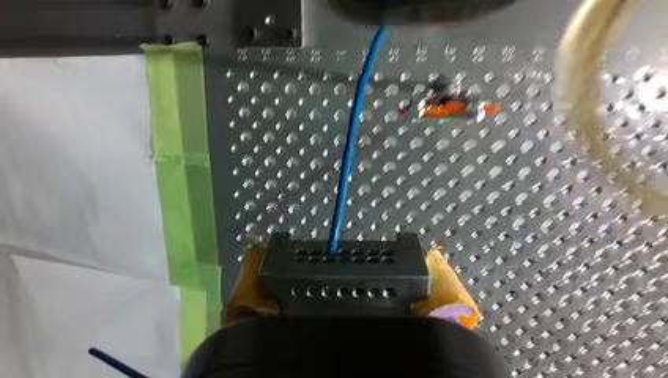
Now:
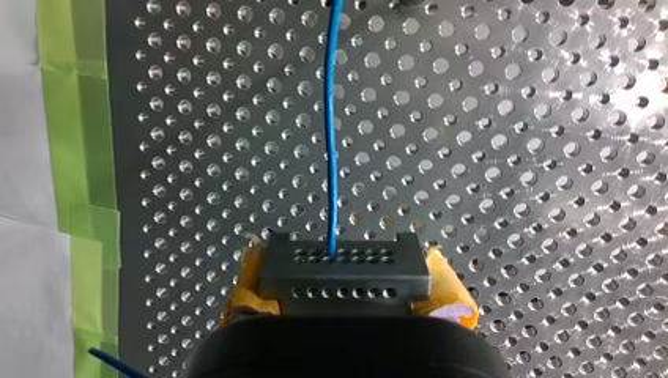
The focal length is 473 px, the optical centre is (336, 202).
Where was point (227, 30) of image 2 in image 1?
[302, 127]
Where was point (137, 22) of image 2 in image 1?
[231, 124]
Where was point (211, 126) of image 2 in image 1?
[292, 198]
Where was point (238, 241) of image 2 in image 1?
hidden
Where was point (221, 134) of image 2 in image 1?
[299, 203]
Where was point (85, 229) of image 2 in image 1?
[192, 281]
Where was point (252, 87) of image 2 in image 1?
[323, 167]
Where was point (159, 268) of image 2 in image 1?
hidden
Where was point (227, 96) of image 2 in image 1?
[303, 175]
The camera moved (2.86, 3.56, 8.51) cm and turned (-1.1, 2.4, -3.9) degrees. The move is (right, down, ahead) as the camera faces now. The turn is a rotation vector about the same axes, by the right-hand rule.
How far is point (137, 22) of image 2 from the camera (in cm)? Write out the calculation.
Match in image 1: (231, 124)
Lens distortion: small
Without the rotation = (231, 124) rotated by (1.1, -2.4, 3.9) degrees = (216, 106)
Parallax in y = 106 - 22 = 84 px
Pixels from centre = 106 - 202 = -96 px
Depth = (focal length × move down - pixels from centre × move ahead) / parallax = (473 × 3.56 - (-96) × 8.51) / 84 = (1683.88 - (-816.96)) / 84 = 2500.84 / 84 = 29.8 cm
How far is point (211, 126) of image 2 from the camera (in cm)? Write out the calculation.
Match in image 1: (292, 198)
Lens distortion: small
Without the rotation = (292, 198) rotated by (1.1, -2.4, 3.9) degrees = (273, 185)
Parallax in x = 273 - 211 = 62 px
Pixels from centre = 273 - 336 = -63 px
Depth = (focal length × move right - pixels from centre × move ahead) / parallax = (473 × 2.86 - (-63) × 8.51) / 62 = (1352.78 - (-536.13)) / 62 = 1888.91 / 62 = 30.5 cm
